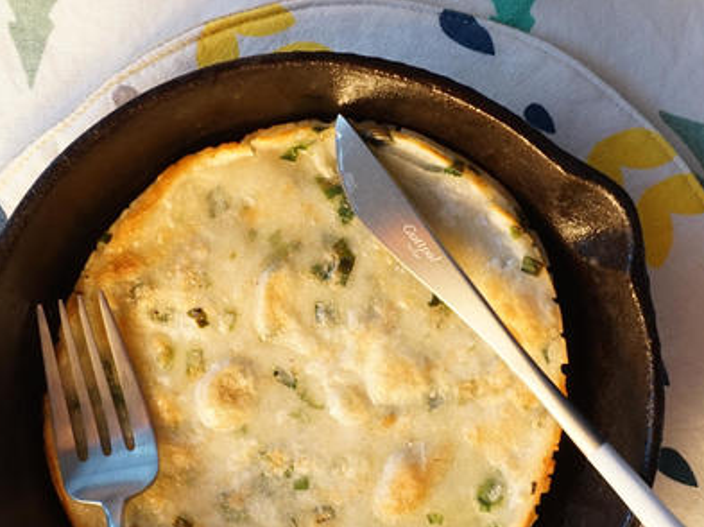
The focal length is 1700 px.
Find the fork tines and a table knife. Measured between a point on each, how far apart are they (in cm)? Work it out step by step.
Fork tines: at (86, 370), depth ≈ 41.2 cm
Table knife: at (604, 459), depth ≈ 39.2 cm
Difference across the image ≈ 12.4 cm
Depth difference = 41.2 - 39.2 = 2.0 cm
Distance = sqrt(difference across the image^2 + depth difference^2) = sqrt(12.4^2 + 2.0^2) = 12.6 cm
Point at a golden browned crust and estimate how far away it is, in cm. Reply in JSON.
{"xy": [323, 400], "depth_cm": 41.4}
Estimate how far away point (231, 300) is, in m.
0.414
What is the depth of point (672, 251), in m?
0.441
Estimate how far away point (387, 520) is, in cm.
41.2
